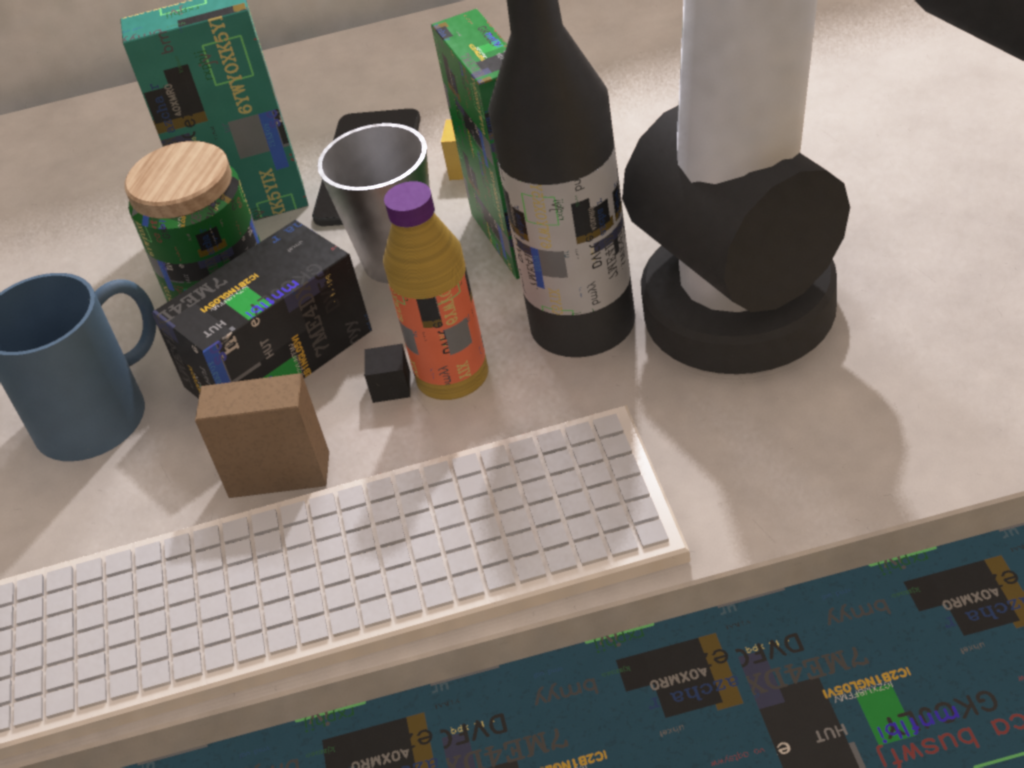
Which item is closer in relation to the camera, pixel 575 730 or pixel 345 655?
pixel 345 655

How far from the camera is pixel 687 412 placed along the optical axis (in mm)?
948

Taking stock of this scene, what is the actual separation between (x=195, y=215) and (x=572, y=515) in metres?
0.355

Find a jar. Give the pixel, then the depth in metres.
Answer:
(188, 213), 1.011 metres

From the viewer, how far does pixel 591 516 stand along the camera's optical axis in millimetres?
875

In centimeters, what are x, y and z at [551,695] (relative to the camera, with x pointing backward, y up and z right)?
(-182.4, -39.6, 5.0)

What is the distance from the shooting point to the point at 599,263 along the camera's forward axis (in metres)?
0.949

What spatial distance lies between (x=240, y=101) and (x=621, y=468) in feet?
1.426

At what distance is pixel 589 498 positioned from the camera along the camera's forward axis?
0.890m

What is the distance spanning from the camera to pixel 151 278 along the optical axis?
3.741 ft

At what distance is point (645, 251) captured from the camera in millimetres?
1072

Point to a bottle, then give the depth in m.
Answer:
(432,296), 0.925 m

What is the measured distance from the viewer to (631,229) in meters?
1.093

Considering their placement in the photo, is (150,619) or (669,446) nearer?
(150,619)

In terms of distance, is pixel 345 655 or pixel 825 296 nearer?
pixel 345 655

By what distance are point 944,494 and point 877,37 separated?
51.4cm

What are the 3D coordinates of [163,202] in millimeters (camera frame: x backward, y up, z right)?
(-1004, 127, -244)

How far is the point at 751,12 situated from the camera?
32.11 inches

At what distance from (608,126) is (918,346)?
0.850 feet
